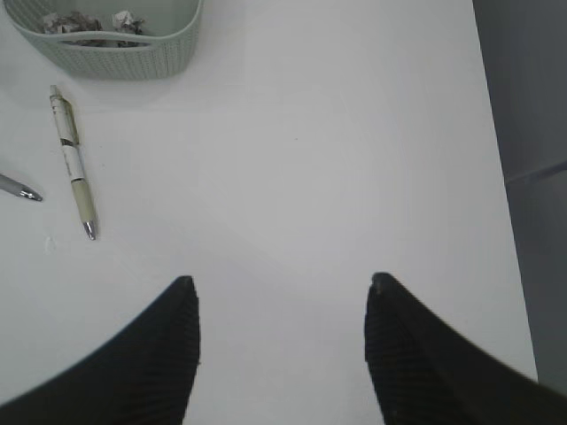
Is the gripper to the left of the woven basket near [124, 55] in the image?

No

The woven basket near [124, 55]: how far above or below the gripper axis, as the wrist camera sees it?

Up: 2.9 centimeters

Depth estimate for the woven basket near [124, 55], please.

Around 36.0 centimeters

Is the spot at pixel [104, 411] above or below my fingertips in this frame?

Below

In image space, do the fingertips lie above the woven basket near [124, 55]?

No

